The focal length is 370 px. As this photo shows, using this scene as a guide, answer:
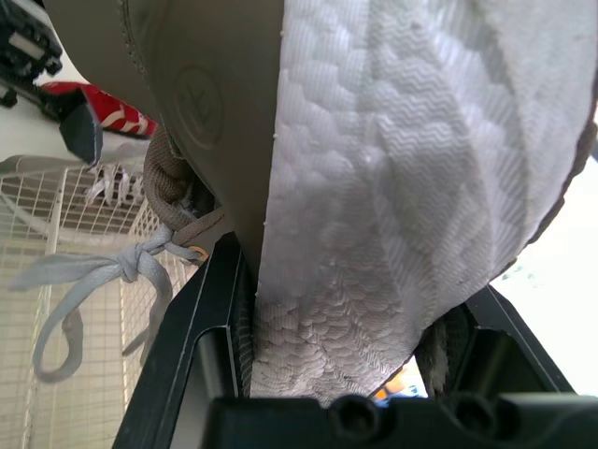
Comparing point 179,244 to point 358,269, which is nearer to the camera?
point 358,269

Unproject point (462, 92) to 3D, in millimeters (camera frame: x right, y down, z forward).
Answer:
(28, -23, 63)

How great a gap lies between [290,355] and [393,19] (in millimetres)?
69

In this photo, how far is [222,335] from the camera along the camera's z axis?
0.062 metres

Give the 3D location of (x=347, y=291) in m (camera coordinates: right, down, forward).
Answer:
(0.008, 0.011, 0.064)

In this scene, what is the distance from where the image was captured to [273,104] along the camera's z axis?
0.062m

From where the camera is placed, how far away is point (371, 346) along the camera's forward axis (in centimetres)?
7.6

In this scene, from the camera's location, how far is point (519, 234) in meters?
0.064

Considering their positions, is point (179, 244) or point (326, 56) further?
point (179, 244)

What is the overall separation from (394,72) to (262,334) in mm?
58

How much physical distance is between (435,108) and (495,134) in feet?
0.041

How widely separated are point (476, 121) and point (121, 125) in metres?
0.528

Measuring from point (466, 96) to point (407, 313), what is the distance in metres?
0.040

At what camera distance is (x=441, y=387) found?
7.2 centimetres

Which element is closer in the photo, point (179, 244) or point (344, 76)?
point (344, 76)

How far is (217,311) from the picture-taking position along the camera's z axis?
0.213 feet

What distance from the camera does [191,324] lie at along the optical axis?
0.207ft

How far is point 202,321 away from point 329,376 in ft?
0.128

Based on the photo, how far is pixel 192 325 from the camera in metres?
0.063

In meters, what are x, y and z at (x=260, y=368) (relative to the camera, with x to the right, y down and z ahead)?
(-0.010, 0.034, 0.086)

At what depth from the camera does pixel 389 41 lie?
0.205 ft
